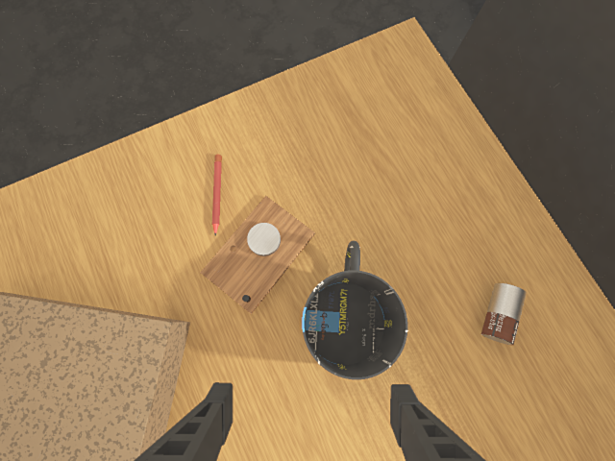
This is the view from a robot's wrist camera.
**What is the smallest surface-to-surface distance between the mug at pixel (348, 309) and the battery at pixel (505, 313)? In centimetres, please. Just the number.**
10.6

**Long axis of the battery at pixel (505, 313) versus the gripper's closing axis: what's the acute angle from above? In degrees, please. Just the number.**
68

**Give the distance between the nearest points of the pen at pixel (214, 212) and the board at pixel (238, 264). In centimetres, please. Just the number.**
1.6

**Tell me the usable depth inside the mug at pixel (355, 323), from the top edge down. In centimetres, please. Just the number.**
7.8

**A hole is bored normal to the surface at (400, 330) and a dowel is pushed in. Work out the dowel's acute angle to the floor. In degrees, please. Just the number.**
1

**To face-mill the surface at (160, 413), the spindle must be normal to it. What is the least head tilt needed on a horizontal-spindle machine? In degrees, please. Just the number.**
0

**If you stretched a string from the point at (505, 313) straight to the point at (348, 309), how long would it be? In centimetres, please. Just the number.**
17.1

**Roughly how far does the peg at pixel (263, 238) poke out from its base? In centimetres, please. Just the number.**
1.0

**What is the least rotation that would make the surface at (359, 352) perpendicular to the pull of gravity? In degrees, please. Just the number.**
0

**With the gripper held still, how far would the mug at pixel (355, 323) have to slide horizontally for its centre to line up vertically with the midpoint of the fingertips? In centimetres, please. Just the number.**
5.6

